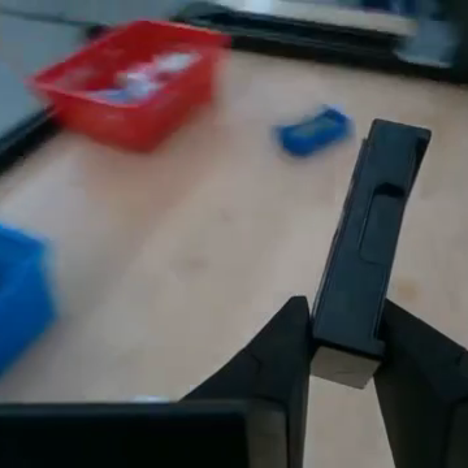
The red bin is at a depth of 345 millimeters.
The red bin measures 167 millimeters across.
